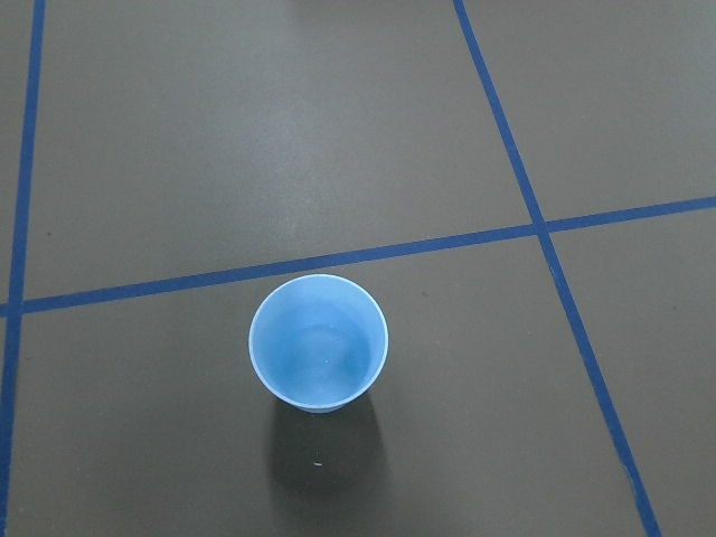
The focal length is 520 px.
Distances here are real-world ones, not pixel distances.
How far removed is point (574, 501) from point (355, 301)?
19.9 centimetres

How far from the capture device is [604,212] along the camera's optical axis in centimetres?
43.2

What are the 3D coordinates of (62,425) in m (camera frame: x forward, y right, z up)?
(0.336, -0.193, -0.104)

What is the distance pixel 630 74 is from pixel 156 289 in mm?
471

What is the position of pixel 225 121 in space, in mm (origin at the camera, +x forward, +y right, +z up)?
(440, -113, 124)

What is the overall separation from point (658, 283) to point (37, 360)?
0.46m

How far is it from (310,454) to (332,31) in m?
0.38

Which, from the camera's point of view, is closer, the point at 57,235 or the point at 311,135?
the point at 57,235

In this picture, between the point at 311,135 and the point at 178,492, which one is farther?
the point at 311,135

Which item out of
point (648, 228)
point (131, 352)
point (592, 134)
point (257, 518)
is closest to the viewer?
point (257, 518)

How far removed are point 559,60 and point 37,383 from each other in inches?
20.29

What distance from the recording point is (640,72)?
0.50m

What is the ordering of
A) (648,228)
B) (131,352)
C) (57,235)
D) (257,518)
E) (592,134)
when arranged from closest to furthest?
1. (257,518)
2. (131,352)
3. (57,235)
4. (648,228)
5. (592,134)

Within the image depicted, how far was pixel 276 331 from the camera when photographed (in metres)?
0.33

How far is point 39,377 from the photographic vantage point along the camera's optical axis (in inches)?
13.66

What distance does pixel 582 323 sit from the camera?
1.283ft

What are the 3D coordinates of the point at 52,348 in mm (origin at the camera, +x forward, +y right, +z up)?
(355, -211, -56)

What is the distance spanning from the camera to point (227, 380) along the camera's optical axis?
0.35 m

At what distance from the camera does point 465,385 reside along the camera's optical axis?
366mm

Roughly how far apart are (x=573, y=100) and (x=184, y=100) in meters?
0.35

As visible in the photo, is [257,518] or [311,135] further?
[311,135]

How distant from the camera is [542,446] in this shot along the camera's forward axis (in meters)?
0.35

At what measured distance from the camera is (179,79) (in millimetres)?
454
